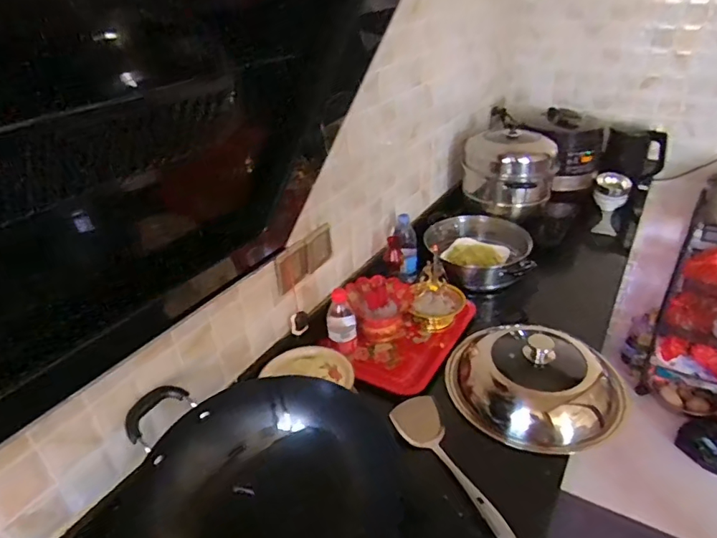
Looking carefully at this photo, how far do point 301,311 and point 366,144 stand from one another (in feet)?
1.369

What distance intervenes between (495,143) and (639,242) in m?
1.015

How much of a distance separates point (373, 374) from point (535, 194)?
830 mm

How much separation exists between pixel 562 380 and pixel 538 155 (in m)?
0.763

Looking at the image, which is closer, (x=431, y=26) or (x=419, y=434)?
(x=419, y=434)

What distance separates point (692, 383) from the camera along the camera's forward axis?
2.062 metres

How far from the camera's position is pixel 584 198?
1786 millimetres

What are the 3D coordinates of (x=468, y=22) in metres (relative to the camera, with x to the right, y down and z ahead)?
(0.328, -0.730, 1.489)

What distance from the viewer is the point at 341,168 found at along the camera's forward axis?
107.6 cm

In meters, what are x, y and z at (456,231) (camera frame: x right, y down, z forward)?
(0.296, -0.114, 1.501)

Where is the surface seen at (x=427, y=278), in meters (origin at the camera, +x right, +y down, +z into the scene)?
(0.168, 0.023, 1.202)

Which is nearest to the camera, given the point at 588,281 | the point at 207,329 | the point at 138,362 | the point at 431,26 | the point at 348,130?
the point at 138,362

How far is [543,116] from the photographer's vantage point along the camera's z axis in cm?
185.8

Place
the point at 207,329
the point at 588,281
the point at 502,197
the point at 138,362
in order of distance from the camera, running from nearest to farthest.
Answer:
the point at 138,362
the point at 207,329
the point at 502,197
the point at 588,281

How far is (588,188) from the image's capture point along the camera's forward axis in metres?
1.750

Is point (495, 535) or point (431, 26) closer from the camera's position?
point (495, 535)

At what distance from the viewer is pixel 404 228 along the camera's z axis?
4.364 feet

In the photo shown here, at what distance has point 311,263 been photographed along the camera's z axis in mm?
1076

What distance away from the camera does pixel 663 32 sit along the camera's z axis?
163.7 cm

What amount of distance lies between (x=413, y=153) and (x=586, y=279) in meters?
0.796

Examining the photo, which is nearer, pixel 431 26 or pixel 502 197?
pixel 431 26

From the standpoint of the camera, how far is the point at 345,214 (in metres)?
1.165

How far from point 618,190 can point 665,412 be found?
94.2 cm
